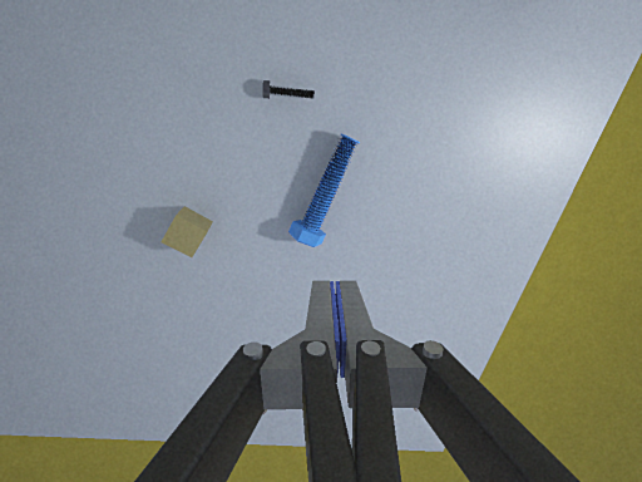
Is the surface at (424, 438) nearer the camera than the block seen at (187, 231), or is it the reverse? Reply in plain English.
It looks like the block seen at (187, 231) is nearer.

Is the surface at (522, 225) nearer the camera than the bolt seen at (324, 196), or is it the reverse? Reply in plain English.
It looks like the bolt seen at (324, 196) is nearer.

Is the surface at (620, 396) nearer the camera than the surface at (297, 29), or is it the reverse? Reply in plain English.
It looks like the surface at (297, 29) is nearer.

